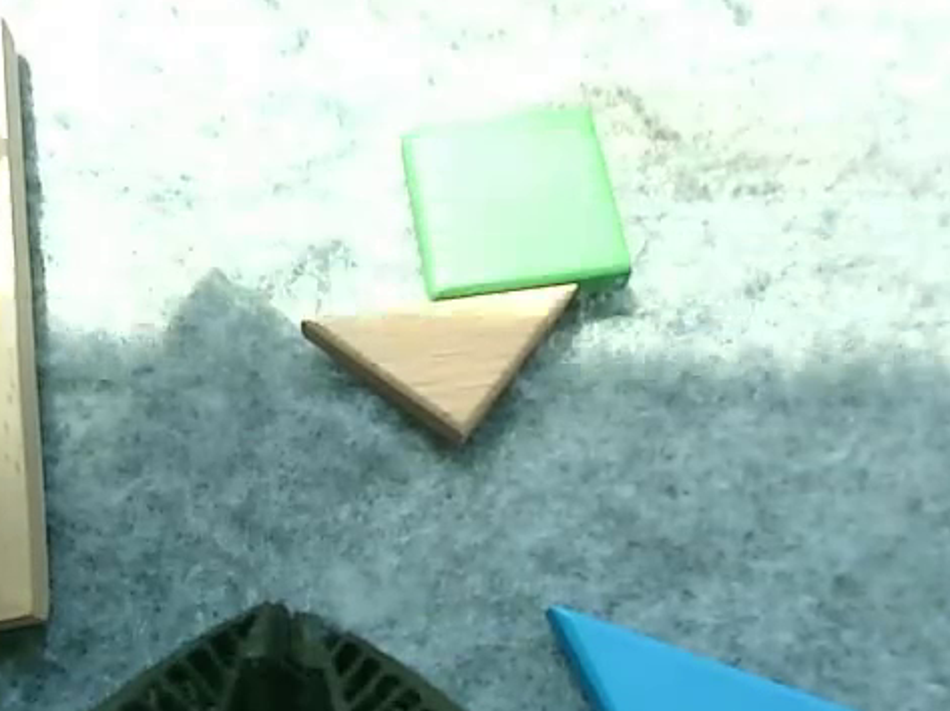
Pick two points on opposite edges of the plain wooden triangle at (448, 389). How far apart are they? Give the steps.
Actual size ≈ 2.5 cm
Edges: (438, 301), (455, 443)
Apparent size = sqrt((455 - 438)^2 + (443 - 301)^2) = 143 px
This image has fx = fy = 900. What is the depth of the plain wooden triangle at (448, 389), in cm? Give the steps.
Distance = focal length * actual size / apparent size = 900 * 2.5 / 143 = 15.7 cm
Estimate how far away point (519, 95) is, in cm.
18.0
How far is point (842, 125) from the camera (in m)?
0.175
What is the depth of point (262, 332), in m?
0.167
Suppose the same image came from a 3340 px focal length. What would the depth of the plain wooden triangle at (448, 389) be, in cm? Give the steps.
Distance = focal length * actual size / apparent size = 3340 * 2.5 / 143 = 58.4 cm
